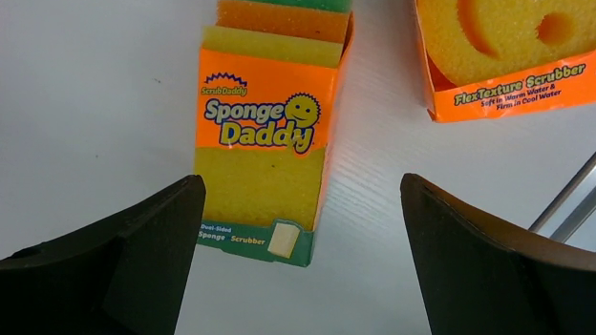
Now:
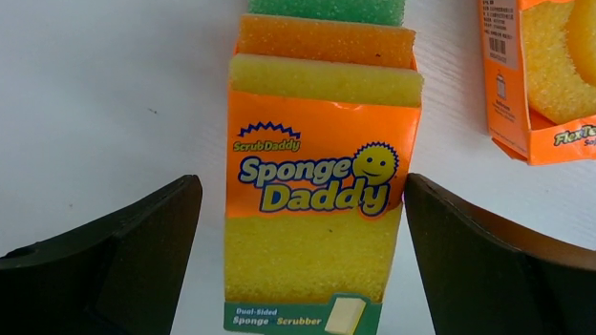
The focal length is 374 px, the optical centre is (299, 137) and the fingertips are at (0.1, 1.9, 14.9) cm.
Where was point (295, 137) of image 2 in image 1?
[243, 85]
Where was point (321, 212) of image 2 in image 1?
[263, 147]
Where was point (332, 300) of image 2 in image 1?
[273, 224]
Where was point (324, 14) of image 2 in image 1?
[288, 2]
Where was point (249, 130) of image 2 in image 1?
[212, 78]
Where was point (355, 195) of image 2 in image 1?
[287, 134]
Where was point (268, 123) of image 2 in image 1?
[225, 73]
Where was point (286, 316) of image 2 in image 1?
[238, 234]
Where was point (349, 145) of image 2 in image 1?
[282, 94]
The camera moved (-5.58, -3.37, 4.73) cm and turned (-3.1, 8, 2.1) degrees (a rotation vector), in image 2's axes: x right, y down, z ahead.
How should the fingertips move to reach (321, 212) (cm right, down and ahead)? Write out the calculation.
In image 1: (263, 147)
Lens distortion: small
With the camera's turn undone = (263, 147) rotated by (3.1, -8, -2.1) degrees = (209, 129)
Parallax in x = 209 - 321 = -112 px
Pixels from centre = 209 - 299 = -90 px
Depth = (focal length * move right - pixels from centre * move ahead) / parallax = (374 * (-5.58) - (-90) * 4.73) / (-112) = (-2086.92 - (-425.7)) / (-112) = -1661.22 / (-112) = 14.8 cm
Right of the camera = (x - centre x) * depth / focal length = (321 - 299) * 14.8 / 374 = 0.9 cm
Down from the camera = (y - centre y) * depth / focal length = (212 - 137) * 14.8 / 374 = 3.0 cm
Offset = (right, down, depth) - fingertips = (0.9, 3.0, 14.8) - (0.1, 1.9, 14.9) = (0.8, 1.1, -0.1) cm
Would closing now pinch that exact spot? yes
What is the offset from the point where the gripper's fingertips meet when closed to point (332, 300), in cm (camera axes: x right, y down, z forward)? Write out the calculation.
In image 1: (273, 224)
Lens distortion: small
With the camera's turn undone = (273, 224) rotated by (3.1, -8, -2.1) degrees = (223, 206)
Parallax in x = 223 - 332 = -109 px
Pixels from centre = 223 - 299 = -76 px
Depth = (focal length * move right - pixels from centre * move ahead) / parallax = (374 * (-5.58) - (-76) * 4.73) / (-109) = (-2086.92 - (-359.48)) / (-109) = -1727.44 / (-109) = 15.8 cm
Right of the camera = (x - centre x) * depth / focal length = (332 - 299) * 15.8 / 374 = 1.4 cm
Down from the camera = (y - centre y) * depth / focal length = (300 - 137) * 15.8 / 374 = 6.9 cm
Offset = (right, down, depth) - fingertips = (1.4, 6.9, 15.8) - (0.1, 1.9, 14.9) = (1.3, 5.0, 0.9) cm
Would closing now pinch that exact spot? no
